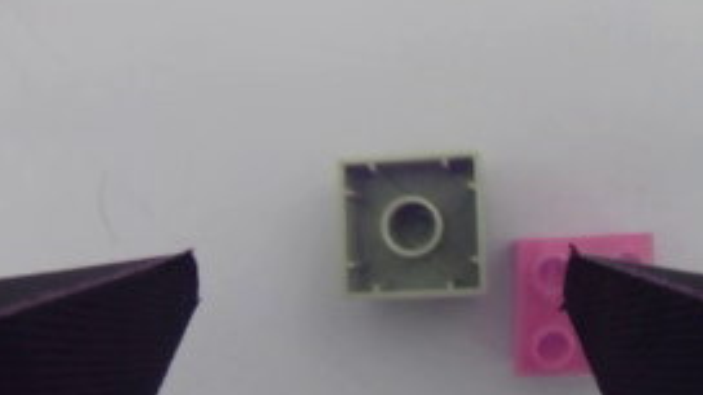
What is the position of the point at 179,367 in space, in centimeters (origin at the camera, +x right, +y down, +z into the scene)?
(-4.9, 5.0, 15.9)

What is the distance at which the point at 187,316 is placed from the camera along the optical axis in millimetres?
105

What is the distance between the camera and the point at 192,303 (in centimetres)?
10.7

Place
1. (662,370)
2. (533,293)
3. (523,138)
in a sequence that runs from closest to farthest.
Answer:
(662,370) → (533,293) → (523,138)

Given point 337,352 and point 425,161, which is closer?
point 425,161

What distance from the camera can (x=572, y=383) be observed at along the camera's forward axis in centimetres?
13.6

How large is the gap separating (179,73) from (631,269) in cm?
13.4

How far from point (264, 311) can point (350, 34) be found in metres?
0.08

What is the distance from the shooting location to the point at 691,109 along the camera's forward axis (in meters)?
0.13

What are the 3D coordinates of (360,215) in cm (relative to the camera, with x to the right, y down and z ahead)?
(0.2, 0.4, 13.2)

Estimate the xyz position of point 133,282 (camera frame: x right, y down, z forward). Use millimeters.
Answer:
(-33, 14, 85)

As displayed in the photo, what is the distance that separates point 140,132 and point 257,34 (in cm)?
4.6

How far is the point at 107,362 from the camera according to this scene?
3.04 inches

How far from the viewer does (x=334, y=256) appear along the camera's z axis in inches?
5.97

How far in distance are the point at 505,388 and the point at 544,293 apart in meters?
0.03

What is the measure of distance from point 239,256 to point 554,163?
0.284 feet

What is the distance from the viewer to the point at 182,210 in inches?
6.40

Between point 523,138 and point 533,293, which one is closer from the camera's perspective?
point 533,293

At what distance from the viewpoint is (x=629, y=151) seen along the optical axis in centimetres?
13.6

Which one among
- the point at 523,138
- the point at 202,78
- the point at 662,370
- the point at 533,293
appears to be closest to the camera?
the point at 662,370

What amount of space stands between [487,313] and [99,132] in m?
0.13

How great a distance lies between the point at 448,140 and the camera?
0.15 meters

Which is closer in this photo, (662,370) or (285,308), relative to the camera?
(662,370)
